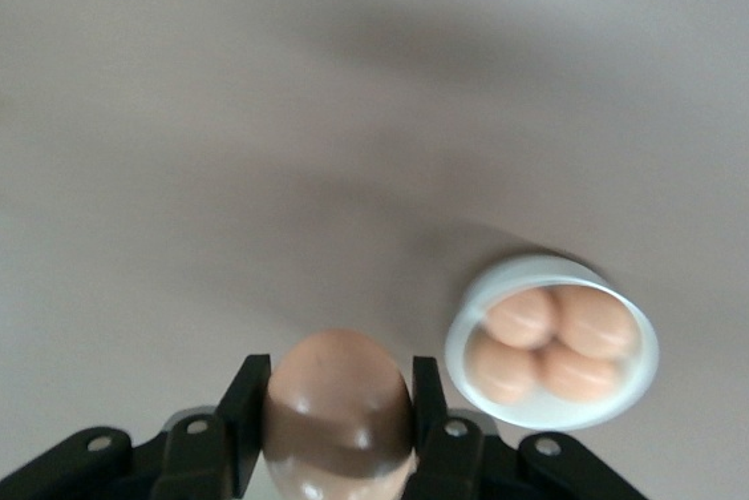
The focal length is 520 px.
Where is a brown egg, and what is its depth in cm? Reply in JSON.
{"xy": [596, 327], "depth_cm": 29.5}
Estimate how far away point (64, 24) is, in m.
0.309
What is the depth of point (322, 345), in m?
0.141
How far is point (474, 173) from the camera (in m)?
0.319
